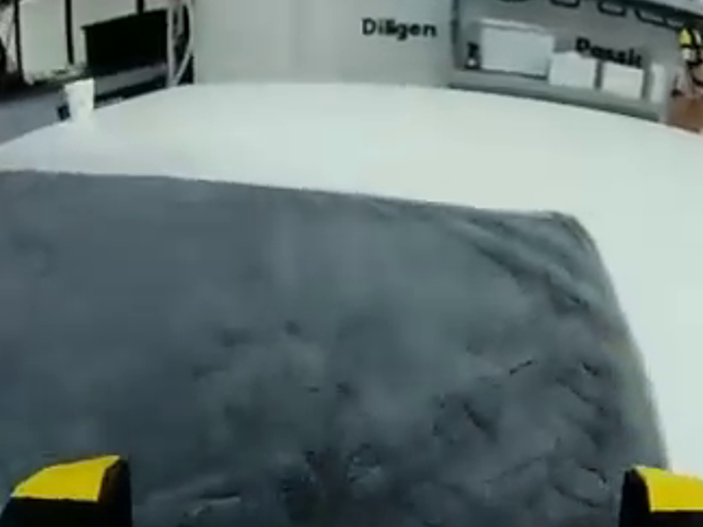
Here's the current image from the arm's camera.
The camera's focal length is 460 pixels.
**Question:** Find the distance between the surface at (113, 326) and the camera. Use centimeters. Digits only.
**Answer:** 21.7

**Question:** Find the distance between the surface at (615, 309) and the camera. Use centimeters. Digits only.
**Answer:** 22.8

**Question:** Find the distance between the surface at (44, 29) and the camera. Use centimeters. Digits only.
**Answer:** 370.7

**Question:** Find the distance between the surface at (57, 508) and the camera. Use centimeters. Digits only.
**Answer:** 7.4

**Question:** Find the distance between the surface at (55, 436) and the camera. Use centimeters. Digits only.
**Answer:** 14.9

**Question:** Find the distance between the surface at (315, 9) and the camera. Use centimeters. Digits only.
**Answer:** 260.3

